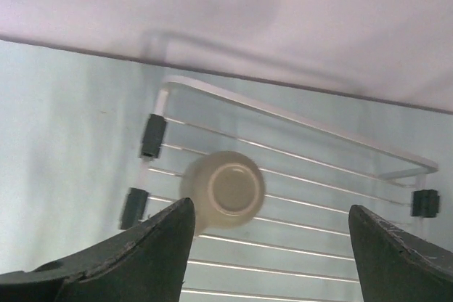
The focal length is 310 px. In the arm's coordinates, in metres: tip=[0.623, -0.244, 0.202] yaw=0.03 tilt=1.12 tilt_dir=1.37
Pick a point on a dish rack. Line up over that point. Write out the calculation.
Dish rack: at (272, 291)
Going straight down, the gripper lands at: (221, 219)
Offset right in the image ~ 0.089 m
Offset up in the image ~ -0.073 m
Image right, in the arm's axes = (cos(yaw), sin(yaw)) = (cos(0.03), sin(0.03)) = (1.000, 0.030)
Image up, in the arm's axes = (-sin(yaw), cos(yaw)) = (-0.030, 1.000)
Move = offset right * image right + offset up * image up = 0.089 * (1.000, 0.030) + (-0.073) * (-0.030, 1.000) = (0.091, -0.070) m
Target = tip + move = (0.623, -0.244) + (0.091, -0.070) = (0.714, -0.314) m
Length of the move = sqrt(0.091**2 + (-0.070)**2) = 0.115 m
Already lined up (within 0.02 m)? 0.115 >= 0.02, so no
